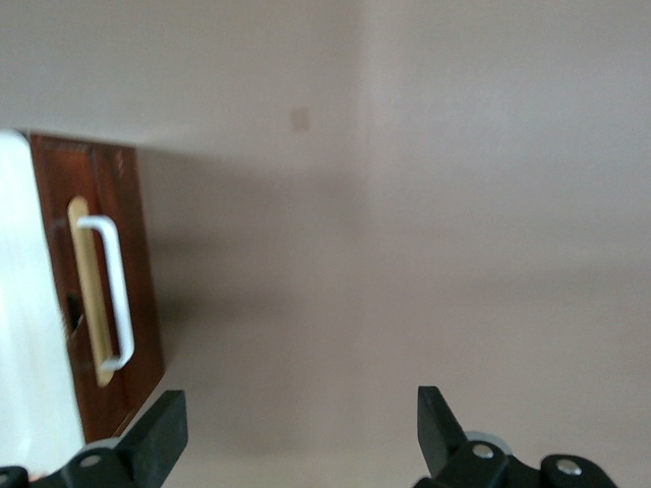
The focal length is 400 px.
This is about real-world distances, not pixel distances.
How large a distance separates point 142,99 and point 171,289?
0.270m

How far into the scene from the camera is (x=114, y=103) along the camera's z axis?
530 millimetres

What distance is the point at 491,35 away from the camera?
528 mm

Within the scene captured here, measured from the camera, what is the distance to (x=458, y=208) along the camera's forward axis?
579 mm

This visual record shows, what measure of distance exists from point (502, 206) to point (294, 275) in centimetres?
32.5

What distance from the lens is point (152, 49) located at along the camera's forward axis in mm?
517

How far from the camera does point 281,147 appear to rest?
0.551m

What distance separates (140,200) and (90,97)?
0.493ft

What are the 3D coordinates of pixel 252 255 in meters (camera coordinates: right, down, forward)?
(-0.112, 0.009, 0.583)

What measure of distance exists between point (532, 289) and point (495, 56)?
34.5 cm

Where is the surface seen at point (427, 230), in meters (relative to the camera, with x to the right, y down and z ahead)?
(0.147, -0.029, 0.584)

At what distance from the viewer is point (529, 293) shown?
61.2 centimetres

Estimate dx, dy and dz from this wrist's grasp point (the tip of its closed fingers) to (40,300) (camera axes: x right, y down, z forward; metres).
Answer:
(-0.244, -0.007, 0.184)

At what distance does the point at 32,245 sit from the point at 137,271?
19.5 cm

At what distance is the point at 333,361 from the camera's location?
62.5 centimetres

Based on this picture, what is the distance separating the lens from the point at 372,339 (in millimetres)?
619

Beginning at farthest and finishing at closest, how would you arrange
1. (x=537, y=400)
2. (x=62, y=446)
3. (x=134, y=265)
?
1. (x=537, y=400)
2. (x=134, y=265)
3. (x=62, y=446)

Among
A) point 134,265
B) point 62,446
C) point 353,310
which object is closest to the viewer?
point 62,446

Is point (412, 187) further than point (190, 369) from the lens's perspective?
No

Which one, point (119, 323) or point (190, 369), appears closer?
point (119, 323)

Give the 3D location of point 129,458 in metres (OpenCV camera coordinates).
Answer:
(-0.056, 0.059, 0.110)

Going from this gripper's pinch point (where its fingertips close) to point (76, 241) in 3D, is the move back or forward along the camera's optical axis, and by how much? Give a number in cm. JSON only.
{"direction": "forward", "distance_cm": 24.0}

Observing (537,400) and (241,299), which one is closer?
(241,299)

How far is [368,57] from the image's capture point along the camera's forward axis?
1.734 feet

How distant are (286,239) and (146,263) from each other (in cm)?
20.3

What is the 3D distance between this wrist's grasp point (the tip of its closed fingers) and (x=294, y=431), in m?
0.549

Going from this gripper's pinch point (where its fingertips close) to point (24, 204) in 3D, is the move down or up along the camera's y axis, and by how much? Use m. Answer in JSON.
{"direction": "up", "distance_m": 0.091}
